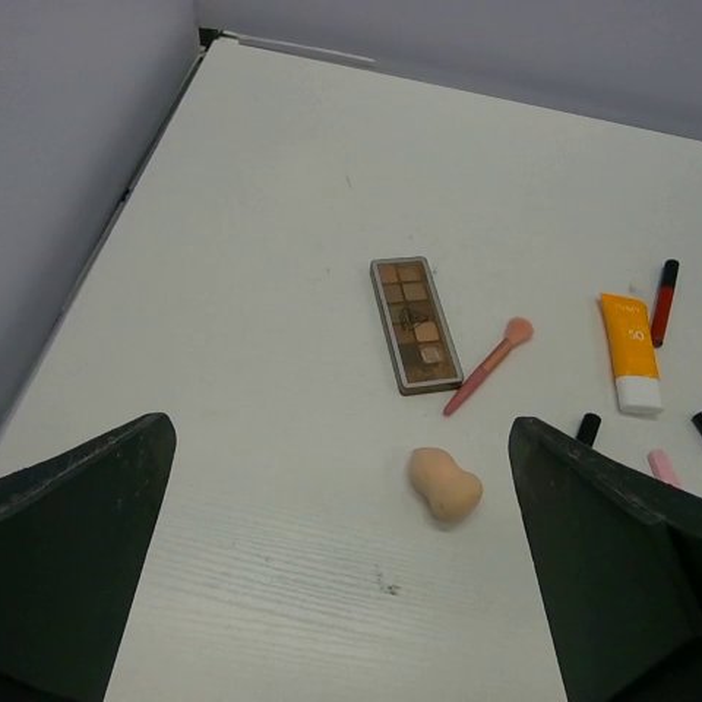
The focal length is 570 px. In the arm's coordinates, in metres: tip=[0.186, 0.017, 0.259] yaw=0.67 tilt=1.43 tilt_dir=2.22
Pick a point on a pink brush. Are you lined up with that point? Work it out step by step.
Pink brush: at (519, 329)
Spot straight below the gripper: (311, 594)
Error right in the image ≈ 0.165 m
Error up in the image ≈ 0.211 m
Image right, in the arm's axes = (cos(yaw), sin(yaw)) = (cos(0.67), sin(0.67)) = (0.784, 0.621)
Image up, in the arm's axes = (-sin(yaw), cos(yaw)) = (-0.621, 0.784)
Move = error right × image right + error up × image up = 0.165 × (0.784, 0.621) + 0.211 × (-0.621, 0.784) = (-0.002, 0.268) m
Target = tip + move = (0.186, 0.017) + (-0.002, 0.268) = (0.184, 0.285) m
Length of the move = √((-0.002)² + 0.268²) = 0.268 m
Lined up (within 0.02 m)? 0.268 ≥ 0.02, so no
